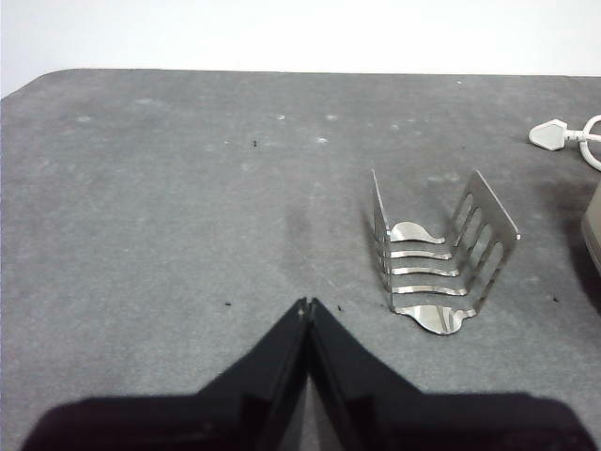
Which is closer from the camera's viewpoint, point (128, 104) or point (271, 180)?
point (271, 180)

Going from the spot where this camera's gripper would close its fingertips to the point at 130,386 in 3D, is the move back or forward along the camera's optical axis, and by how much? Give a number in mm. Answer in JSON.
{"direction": "forward", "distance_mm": 105}

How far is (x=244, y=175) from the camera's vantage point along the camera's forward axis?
42.0 centimetres

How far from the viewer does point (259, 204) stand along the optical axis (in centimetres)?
37.6

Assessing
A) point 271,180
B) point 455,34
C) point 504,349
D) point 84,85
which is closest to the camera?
point 504,349

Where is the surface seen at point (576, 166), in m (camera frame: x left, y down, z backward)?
(-0.282, -0.062, -0.450)

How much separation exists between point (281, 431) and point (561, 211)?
1.231 feet

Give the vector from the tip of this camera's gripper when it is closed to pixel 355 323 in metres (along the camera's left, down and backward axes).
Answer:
(-0.029, 0.031, -0.143)

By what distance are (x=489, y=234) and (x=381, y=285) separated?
102 millimetres

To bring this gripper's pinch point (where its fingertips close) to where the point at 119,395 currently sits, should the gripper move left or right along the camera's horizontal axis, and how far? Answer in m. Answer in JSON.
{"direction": "left", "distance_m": 0.099}

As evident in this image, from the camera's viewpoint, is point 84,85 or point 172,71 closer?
point 84,85

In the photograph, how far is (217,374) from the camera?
235mm

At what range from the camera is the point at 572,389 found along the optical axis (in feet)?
0.76

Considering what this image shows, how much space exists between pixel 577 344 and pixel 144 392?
25.1 cm

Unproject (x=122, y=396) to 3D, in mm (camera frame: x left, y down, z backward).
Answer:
(96, 89, -224)

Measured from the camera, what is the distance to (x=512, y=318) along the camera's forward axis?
10.79 inches

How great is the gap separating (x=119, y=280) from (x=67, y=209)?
11.5 cm

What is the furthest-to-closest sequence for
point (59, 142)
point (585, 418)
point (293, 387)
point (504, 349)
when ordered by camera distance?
point (59, 142)
point (504, 349)
point (585, 418)
point (293, 387)

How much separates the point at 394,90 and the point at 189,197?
0.40 metres

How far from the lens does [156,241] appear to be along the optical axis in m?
0.33

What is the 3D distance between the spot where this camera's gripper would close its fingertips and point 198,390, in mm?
132

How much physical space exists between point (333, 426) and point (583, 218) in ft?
1.04

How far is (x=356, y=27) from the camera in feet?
2.22

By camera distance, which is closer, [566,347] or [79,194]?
[566,347]

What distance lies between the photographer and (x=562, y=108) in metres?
0.60

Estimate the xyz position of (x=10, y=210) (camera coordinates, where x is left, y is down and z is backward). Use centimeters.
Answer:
(24.9, -1.3, -36.0)

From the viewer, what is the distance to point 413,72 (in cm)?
72.1
